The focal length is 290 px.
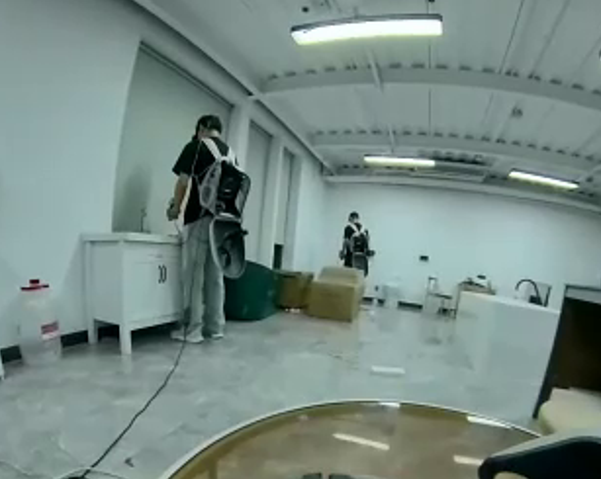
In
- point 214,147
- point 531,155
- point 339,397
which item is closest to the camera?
point 339,397

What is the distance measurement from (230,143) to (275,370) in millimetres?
3003

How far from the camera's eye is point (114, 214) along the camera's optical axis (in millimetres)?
2343

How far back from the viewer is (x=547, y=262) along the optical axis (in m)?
4.40

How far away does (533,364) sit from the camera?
5.932ft

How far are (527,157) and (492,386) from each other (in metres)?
3.93

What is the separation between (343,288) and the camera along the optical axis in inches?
145.08

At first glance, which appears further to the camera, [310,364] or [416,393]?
[310,364]

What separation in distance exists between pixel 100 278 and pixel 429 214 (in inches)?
199.67

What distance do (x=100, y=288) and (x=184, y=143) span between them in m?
1.81

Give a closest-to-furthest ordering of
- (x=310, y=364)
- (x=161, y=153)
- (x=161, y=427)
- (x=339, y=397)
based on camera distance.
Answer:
(x=161, y=427) < (x=339, y=397) < (x=310, y=364) < (x=161, y=153)

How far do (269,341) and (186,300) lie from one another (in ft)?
2.50

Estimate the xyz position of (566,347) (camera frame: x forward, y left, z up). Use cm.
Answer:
(114.2, -140.9, -46.4)

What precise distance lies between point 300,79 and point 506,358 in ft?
12.09

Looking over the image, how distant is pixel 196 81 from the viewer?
3.20 meters

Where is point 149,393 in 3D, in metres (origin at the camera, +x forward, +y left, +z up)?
(1.244, 0.771, -0.716)

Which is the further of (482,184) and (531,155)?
(482,184)

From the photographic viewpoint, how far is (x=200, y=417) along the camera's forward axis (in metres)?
1.08

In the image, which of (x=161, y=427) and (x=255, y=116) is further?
(x=255, y=116)

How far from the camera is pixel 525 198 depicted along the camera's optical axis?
4750 millimetres

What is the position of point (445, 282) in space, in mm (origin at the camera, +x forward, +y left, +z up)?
(4989, -2616, -673)

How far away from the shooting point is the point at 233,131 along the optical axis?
382.1 cm

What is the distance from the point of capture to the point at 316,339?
101.23 inches
